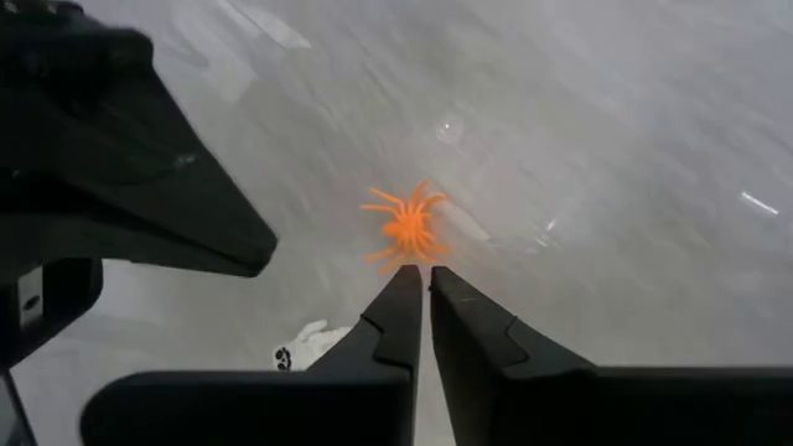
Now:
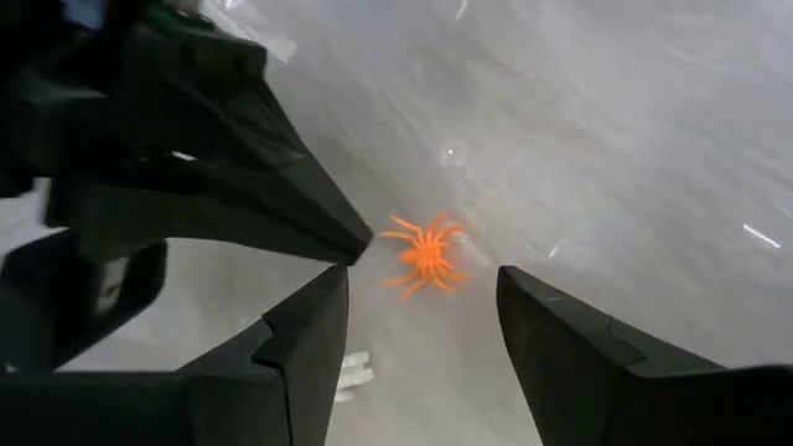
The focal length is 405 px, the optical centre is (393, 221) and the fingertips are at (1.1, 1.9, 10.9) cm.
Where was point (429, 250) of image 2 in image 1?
[411, 222]
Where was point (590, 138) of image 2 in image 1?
[582, 104]
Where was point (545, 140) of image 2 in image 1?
[534, 108]
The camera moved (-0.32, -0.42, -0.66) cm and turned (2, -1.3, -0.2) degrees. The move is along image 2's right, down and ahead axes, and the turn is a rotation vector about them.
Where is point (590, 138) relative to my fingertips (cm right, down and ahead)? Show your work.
Same point in image 1: (582, 104)
Lens distortion: small
Corrected for the turn = (582, 104) rotated by (-2, 1.3, 0.2) degrees = (592, 119)
Disparity in y = 119 - 138 = -19 px
Pixels from centre = 119 - 221 = -102 px
Depth = (focal length · move down - pixels from centre · move ahead) / disparity = (405 · (-0.42) - (-102) · (-0.66)) / (-19) = (-170.1 - 67.32) / (-19) = -237.42 / (-19) = 12.5 cm
Right of the camera = (x - centre x) · depth / focal length = (590 - 393) · 12.5 / 405 = 6.1 cm
Down from the camera = (y - centre y) · depth / focal length = (138 - 221) · 12.5 / 405 = -2.6 cm
Offset = (right, down, depth) - fingertips = (6.1, -2.6, 12.5) - (1.1, 1.9, 10.9) = (5.0, -4.5, 1.6) cm
Between the fingers? no
